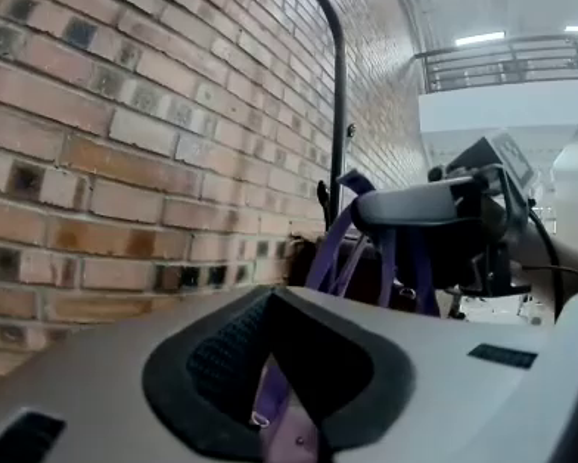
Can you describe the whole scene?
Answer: A brick wall with mixed tan, orange and dark bricks fills the left side, with a dark vertical pole in front of it. A pale grey surface with a black-rimmed opening is in the foreground, and purple straps and a grey and black device are behind it. At the upper right there is a railing on a raised level and a bright ceiling light.
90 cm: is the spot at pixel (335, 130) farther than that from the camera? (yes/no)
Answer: no
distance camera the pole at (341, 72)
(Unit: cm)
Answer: 34.7 cm
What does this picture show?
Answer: It shows a close view of a grey and black device with purple straps hanging near it, beside a brick wall in a bright indoor space.
